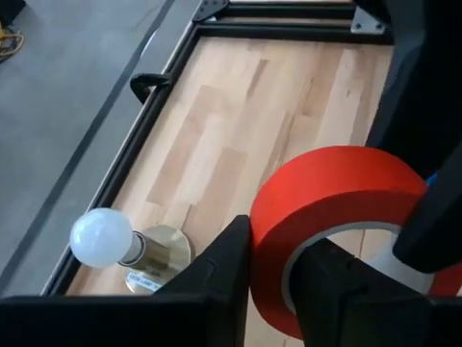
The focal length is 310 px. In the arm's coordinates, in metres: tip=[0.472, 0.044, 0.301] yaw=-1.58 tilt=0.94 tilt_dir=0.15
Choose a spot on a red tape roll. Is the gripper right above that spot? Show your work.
Red tape roll: at (351, 208)
Spot straight below the gripper: (268, 230)
Gap right in the image ≈ 0.025 m
Gap up in the image ≈ -0.008 m, ignoring height (the point only appears above the landing spot because of the viewpoint)
Image right, in the arm's axes = (cos(yaw), sin(yaw)) = (cos(-1.58), sin(-1.58)) = (-0.009, -1.000)
Image up, in the arm's axes = (-sin(yaw), cos(yaw)) = (1.000, -0.009)
Move = gap right × image right + gap up × image up = 0.025 × (-0.009, -1.000) + (-0.008) × (1.000, -0.009) = (-0.008, -0.025) m
New position = tip + move = (0.472, 0.044) + (-0.008, -0.025) = (0.464, 0.019) m
Distance to move = √((-0.008)² + (-0.025)²) = 0.026 m
Lined up (within 0.02 m)? 0.026 ≥ 0.02, so no
